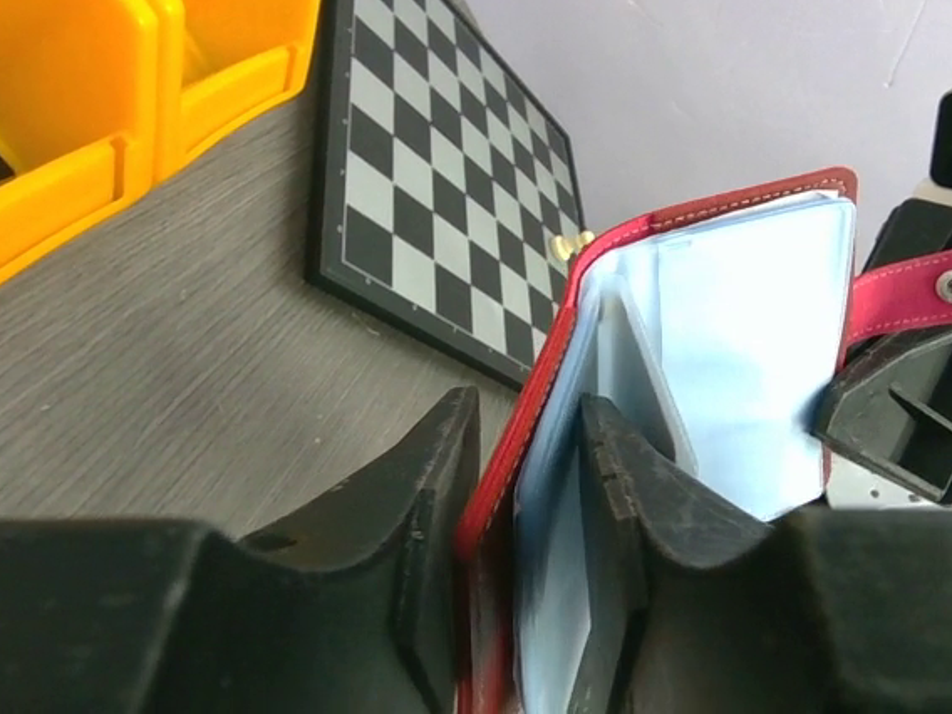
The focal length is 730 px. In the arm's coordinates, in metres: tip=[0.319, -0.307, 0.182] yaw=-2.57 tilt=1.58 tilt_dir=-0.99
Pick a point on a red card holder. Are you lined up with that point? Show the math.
Red card holder: at (895, 304)
Where the gripper would land if lowered straight down: (522, 402)
Offset right in the picture ≈ 0.099 m
Offset up in the picture ≈ 0.065 m
Picture right, in the arm's axes = (cos(yaw), sin(yaw)) = (cos(-2.57), sin(-2.57)) = (-0.841, -0.541)
Picture up, in the arm's axes = (-sin(yaw), cos(yaw)) = (0.541, -0.841)
Move = offset right × picture right + offset up × picture up = 0.099 × (-0.841, -0.541) + 0.065 × (0.541, -0.841) = (-0.048, -0.108) m
Target = tip + move = (0.319, -0.307) + (-0.048, -0.108) = (0.271, -0.415) m
Length of the move = √((-0.048)² + (-0.108)²) = 0.118 m
Lined up (within 0.02 m)? 0.118 ≥ 0.02, so no
